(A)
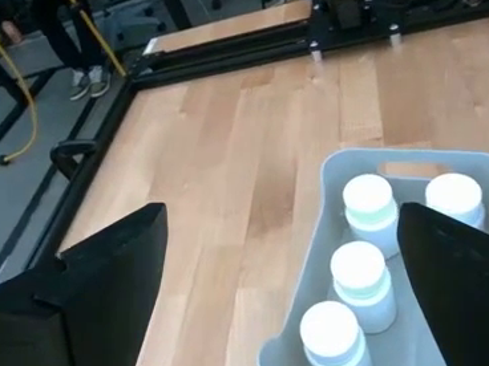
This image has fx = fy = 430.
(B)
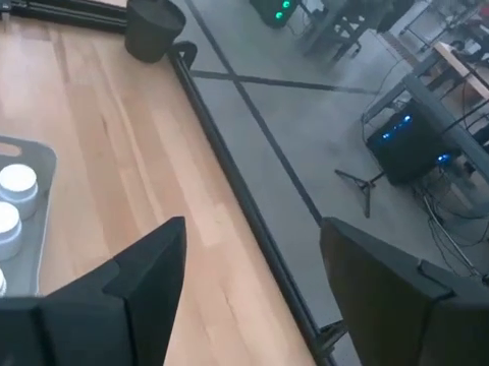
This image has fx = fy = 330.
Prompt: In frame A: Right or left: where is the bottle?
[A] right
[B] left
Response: A

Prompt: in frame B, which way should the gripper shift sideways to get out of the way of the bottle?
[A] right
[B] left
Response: A

